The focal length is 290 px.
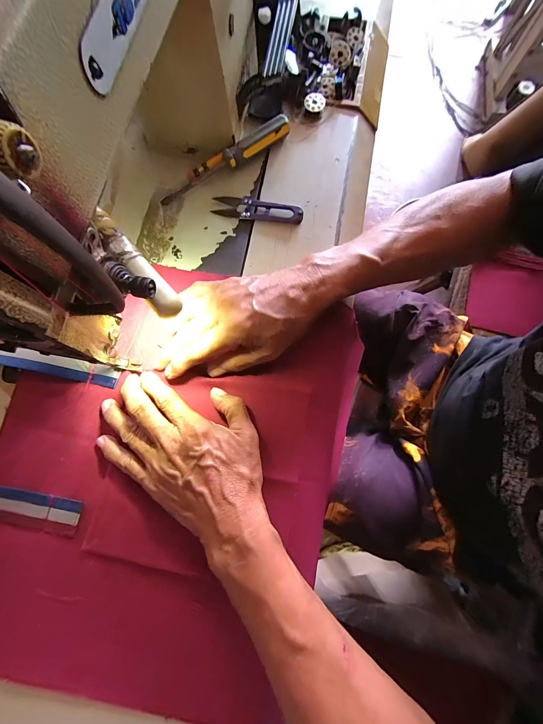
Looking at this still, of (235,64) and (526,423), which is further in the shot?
(235,64)

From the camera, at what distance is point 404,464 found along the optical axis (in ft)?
1.30

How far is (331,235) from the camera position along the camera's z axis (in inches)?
12.58

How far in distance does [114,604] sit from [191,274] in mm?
304

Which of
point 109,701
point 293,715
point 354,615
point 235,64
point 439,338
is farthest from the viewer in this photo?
point 354,615

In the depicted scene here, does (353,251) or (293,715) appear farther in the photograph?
(353,251)

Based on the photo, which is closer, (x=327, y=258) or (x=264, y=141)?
(x=327, y=258)

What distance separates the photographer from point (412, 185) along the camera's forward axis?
126.3cm

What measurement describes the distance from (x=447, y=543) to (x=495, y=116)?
178.7 centimetres

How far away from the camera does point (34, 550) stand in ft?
0.80

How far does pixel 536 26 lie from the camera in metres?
1.09

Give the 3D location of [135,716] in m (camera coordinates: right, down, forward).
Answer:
(-0.108, 0.283, 0.227)

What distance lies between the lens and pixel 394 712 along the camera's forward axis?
0.18 m

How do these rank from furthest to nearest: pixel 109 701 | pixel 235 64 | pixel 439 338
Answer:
pixel 439 338 → pixel 235 64 → pixel 109 701

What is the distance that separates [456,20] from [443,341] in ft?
7.18

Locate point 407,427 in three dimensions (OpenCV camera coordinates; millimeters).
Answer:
(196, 94, 412)

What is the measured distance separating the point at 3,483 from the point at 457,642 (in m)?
0.80

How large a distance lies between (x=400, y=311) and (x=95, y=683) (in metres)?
0.53

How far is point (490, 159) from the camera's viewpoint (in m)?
1.23

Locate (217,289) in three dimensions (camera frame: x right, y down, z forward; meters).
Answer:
(-0.049, -0.066, 0.260)

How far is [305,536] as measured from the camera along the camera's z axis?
26.8cm

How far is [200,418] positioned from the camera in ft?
0.78

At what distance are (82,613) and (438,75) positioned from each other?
2181 millimetres
